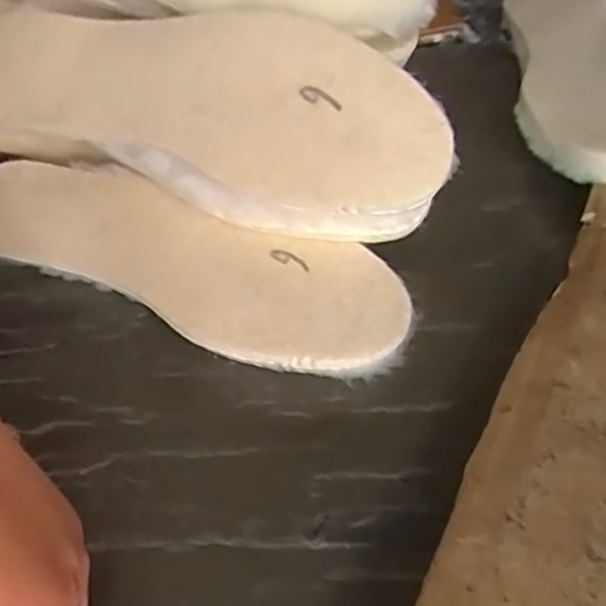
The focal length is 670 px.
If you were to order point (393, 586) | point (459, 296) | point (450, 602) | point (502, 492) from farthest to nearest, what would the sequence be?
point (459, 296) → point (393, 586) → point (502, 492) → point (450, 602)

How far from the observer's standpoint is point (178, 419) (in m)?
0.319

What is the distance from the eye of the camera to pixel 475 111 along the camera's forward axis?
1.515 ft

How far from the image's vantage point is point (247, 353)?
0.323 m

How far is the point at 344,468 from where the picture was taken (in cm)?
29.6

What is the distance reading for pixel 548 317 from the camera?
11.78 inches

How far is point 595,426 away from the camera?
0.248 metres

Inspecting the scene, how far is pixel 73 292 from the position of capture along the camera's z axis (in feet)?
1.263

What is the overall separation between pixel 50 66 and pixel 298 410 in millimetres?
237

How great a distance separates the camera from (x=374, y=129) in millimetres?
328

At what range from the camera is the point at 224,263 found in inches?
14.07

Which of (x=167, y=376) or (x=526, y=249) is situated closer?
(x=167, y=376)

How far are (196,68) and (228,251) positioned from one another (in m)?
0.099

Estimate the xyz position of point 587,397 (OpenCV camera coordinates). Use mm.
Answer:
(112, 37, 259)

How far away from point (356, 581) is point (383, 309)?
0.424ft

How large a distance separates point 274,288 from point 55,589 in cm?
18.7

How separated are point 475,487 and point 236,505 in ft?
0.346

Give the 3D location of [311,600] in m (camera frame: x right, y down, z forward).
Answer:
(0.003, 0.118, 0.255)

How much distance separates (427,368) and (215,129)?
16.7 cm

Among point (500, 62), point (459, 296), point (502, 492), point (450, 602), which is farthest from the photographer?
point (500, 62)

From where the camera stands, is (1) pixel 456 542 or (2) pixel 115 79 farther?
(2) pixel 115 79

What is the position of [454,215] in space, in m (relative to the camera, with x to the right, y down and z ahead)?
(0.088, -0.050, 0.393)

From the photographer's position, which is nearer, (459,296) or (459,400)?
(459,400)
